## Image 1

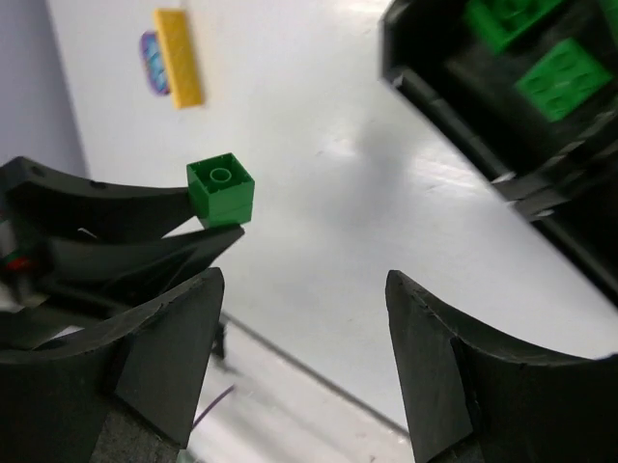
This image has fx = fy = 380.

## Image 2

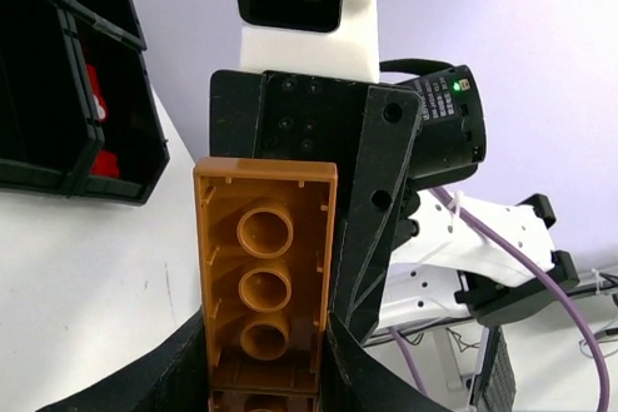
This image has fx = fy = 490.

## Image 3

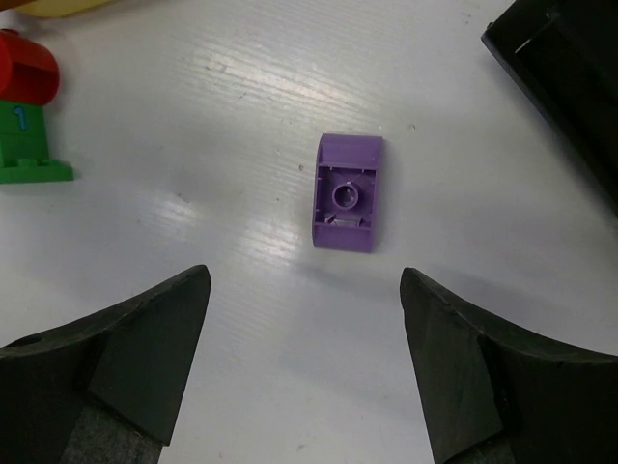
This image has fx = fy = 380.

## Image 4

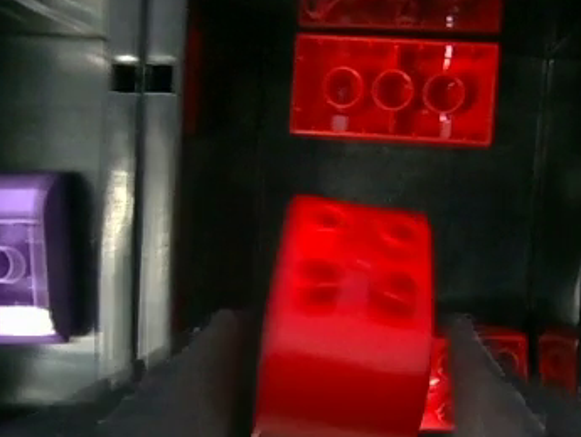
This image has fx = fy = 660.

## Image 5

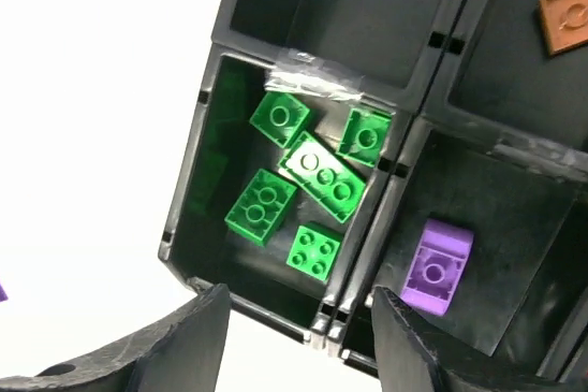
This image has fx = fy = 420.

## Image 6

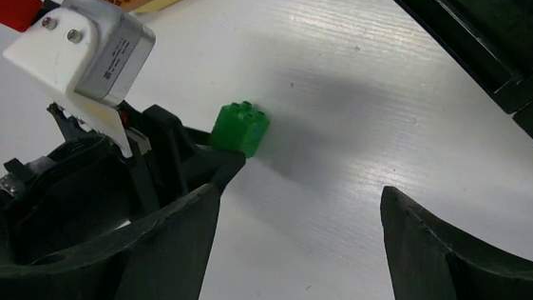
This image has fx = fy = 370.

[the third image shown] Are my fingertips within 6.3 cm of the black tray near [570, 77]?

No.

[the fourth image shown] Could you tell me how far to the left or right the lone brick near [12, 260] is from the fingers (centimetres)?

11.6 cm left.

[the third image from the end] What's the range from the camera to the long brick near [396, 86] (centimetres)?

20.4 cm.

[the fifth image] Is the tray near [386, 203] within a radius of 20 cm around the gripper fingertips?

Yes.

